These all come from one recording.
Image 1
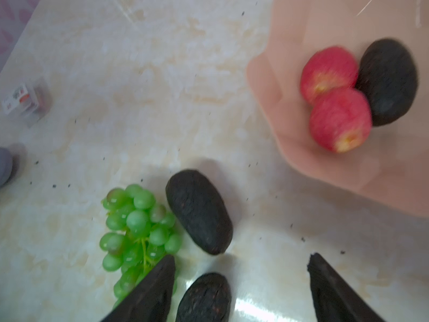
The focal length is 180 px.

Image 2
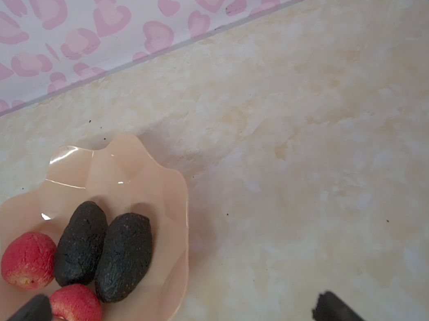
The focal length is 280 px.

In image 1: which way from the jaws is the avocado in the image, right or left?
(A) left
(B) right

(B)

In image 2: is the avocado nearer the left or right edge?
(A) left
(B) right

(A)

